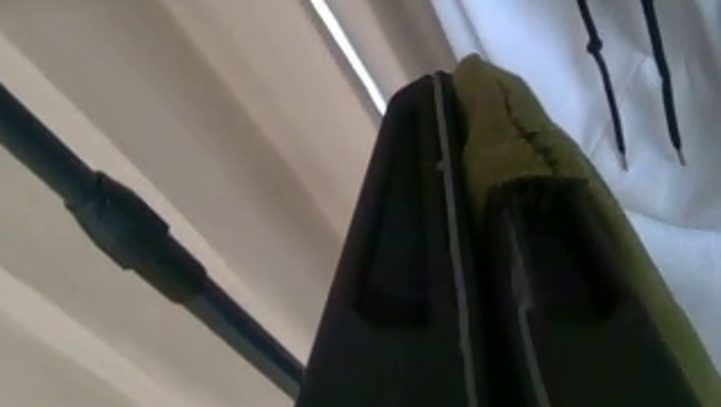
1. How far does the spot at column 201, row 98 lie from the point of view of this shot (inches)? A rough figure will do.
Maybe 24 in.
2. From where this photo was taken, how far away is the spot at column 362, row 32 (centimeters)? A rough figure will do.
The depth is 61 cm.
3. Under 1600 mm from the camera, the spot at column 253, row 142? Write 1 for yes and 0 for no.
1
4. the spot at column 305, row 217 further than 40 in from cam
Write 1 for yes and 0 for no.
0
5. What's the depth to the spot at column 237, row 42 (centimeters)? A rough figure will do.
Roughly 57 cm.
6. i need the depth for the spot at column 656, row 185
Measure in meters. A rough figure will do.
Its depth is about 0.47 m.
